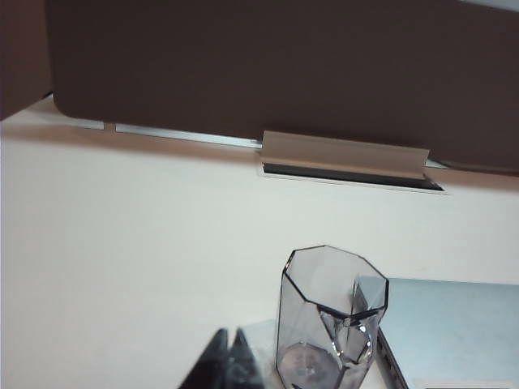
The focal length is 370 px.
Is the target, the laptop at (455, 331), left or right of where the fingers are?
right
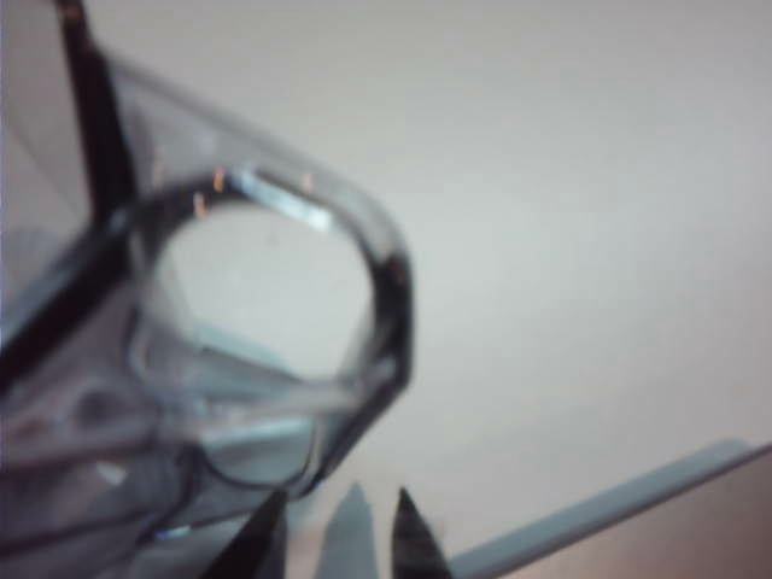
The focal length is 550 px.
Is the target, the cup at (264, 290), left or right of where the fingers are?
left
